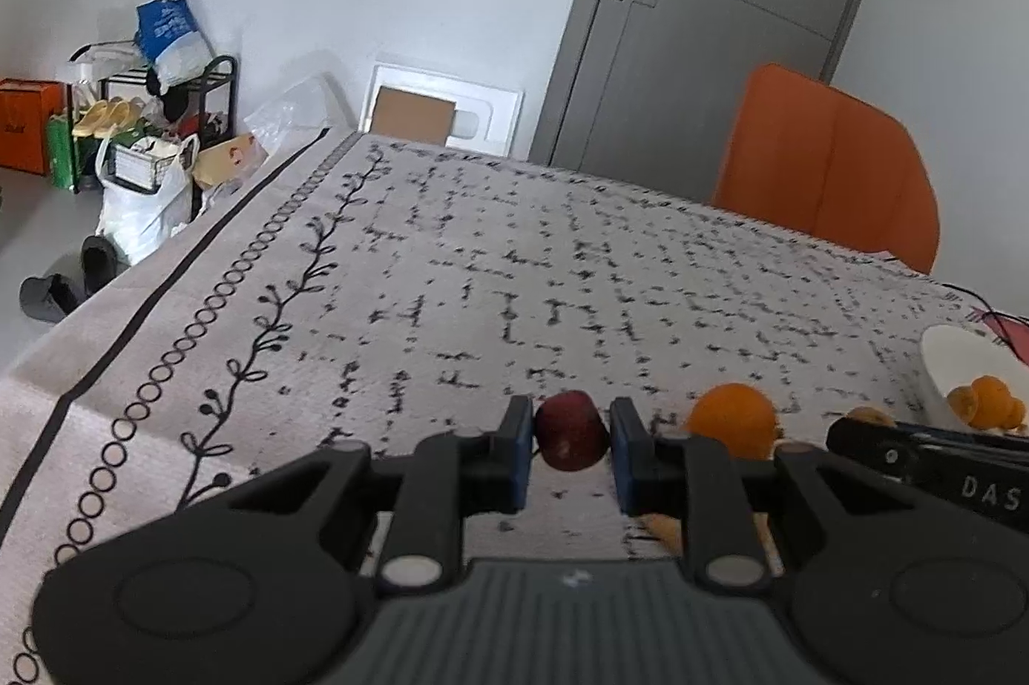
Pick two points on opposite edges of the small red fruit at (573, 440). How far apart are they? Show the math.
Physical size: about 2.0 cm
Endpoints: (557, 396), (584, 470)
Size in pixels = sqrt((584 - 557)^2 + (470 - 396)^2) = 79 px
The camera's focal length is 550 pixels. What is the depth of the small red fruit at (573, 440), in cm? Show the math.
Depth = focal length * physical size / size in pixels = 550 * 2.0 / 79 = 13.9 cm
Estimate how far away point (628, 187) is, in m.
0.506
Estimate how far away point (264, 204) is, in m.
0.299
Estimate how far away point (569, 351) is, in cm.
26.5
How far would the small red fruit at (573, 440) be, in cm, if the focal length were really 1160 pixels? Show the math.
Depth = focal length * physical size / size in pixels = 1160 * 2.0 / 79 = 29.4 cm
